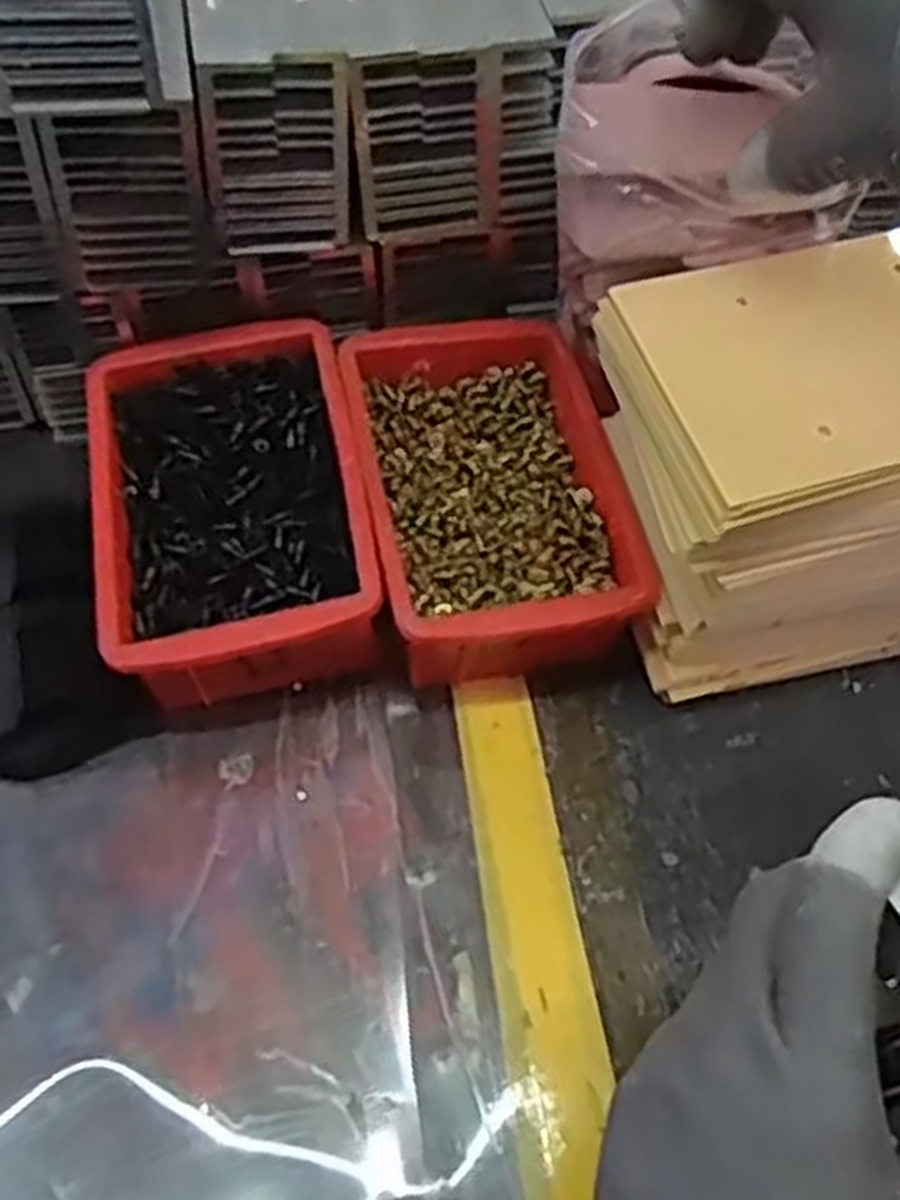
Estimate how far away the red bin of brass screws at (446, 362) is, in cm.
46.1
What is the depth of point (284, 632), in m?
0.420
